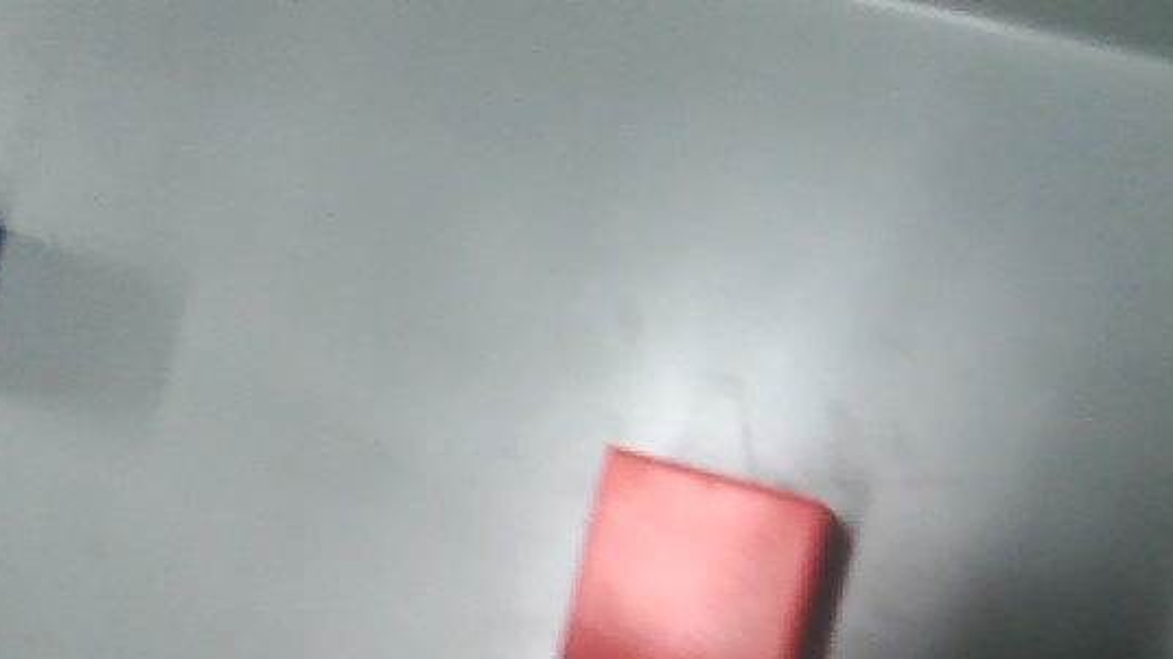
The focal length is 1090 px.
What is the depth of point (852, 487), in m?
0.193
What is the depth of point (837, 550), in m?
0.192
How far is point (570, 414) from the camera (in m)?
0.203
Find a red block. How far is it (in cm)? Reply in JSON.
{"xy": [701, 563], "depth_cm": 16.0}
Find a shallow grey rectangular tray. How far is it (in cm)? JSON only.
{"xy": [1007, 279], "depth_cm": 19.1}
